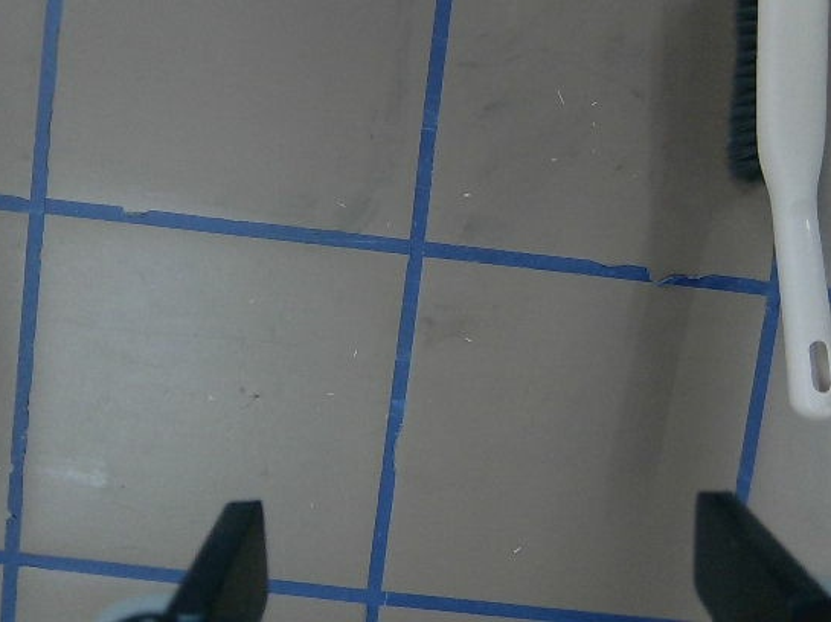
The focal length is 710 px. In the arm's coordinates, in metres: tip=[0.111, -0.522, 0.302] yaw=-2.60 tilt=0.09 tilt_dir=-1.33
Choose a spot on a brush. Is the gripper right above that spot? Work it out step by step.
Brush: at (790, 119)
Going straight down, the gripper lands at: (433, 337)
Gap right in the picture ≈ 0.203 m
Gap up in the picture ≈ 0.129 m
Picture right, in the arm's axes = (cos(yaw), sin(yaw)) = (cos(-2.60), sin(-2.60)) = (-0.857, -0.516)
Picture up, in the arm's axes = (-sin(yaw), cos(yaw)) = (0.516, -0.857)
Move = gap right * picture right + gap up * picture up = 0.203 * (-0.857, -0.516) + 0.129 * (0.516, -0.857) = (-0.107, -0.215) m
New position = tip + move = (0.111, -0.522) + (-0.107, -0.215) = (0.004, -0.737) m
Distance to move = sqrt((-0.107)^2 + (-0.215)^2) = 0.240 m
Lined up (within 0.02 m)? 0.240 >= 0.02, so no
